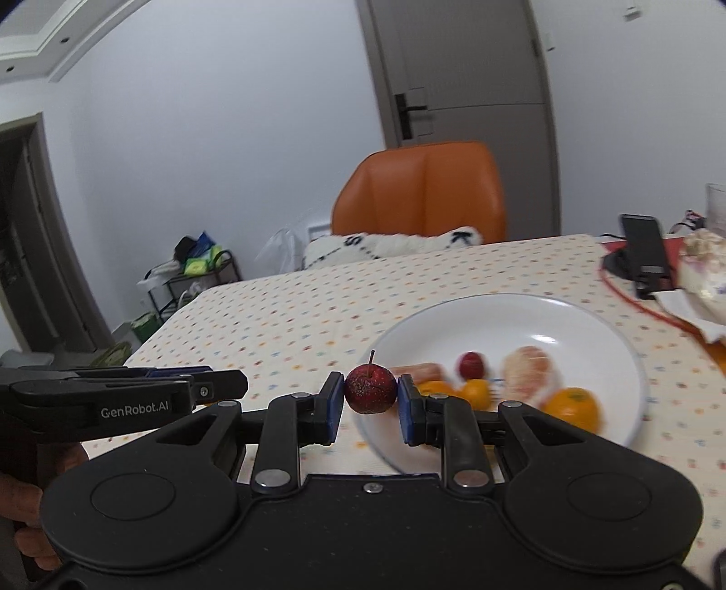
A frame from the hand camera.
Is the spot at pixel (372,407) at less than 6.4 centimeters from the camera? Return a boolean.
False
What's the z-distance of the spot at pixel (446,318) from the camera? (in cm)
30 centimeters from the camera.
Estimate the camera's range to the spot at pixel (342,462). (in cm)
22 centimeters or so.
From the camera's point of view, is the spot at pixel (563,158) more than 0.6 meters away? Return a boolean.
True
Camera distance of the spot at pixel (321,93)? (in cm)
Estimated at 147 centimeters.
